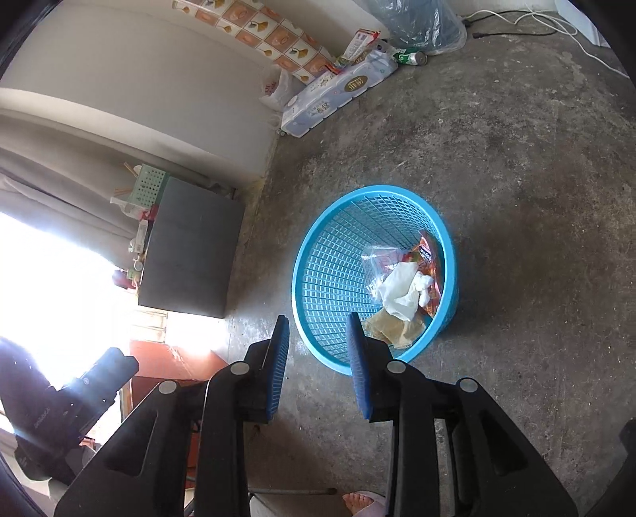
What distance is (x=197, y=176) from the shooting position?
1012 mm

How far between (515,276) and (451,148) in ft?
1.033

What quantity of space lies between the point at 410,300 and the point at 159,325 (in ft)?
7.684

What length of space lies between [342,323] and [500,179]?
41.3 centimetres

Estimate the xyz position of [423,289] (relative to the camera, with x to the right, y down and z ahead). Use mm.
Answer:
(160, 39, 335)

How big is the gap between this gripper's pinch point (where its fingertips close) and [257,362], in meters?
0.051

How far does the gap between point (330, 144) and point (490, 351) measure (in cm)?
75.1

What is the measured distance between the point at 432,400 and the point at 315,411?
23.68 inches

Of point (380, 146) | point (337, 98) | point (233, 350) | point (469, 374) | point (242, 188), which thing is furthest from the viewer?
point (242, 188)

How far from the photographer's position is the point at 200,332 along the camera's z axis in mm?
1212

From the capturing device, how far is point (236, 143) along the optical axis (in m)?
0.944

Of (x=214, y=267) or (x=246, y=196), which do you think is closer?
(x=214, y=267)

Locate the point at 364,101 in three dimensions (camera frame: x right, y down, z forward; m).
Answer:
(0.168, -0.552, 0.693)

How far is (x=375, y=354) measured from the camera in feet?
0.284

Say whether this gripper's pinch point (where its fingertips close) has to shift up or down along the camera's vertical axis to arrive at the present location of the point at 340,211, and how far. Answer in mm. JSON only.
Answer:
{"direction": "up", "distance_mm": 115}

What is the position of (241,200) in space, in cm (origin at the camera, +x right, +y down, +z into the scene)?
(-36.5, -31.2, 114.7)

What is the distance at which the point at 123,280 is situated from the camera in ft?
2.962

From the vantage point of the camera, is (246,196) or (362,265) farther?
(246,196)

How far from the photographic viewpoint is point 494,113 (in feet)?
1.200

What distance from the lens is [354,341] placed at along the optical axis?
9.6 centimetres

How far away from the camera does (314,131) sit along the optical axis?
86.0cm

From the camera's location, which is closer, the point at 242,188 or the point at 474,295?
the point at 474,295

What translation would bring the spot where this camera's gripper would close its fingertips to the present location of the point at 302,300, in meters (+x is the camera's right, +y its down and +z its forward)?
(-0.021, 0.022, 0.251)

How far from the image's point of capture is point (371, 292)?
44.8cm

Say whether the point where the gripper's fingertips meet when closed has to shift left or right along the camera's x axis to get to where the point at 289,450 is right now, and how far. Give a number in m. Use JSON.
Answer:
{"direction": "left", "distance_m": 0.080}

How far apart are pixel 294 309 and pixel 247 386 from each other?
30.0 cm

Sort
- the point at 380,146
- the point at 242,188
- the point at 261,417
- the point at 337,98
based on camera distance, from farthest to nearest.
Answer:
the point at 242,188
the point at 337,98
the point at 380,146
the point at 261,417
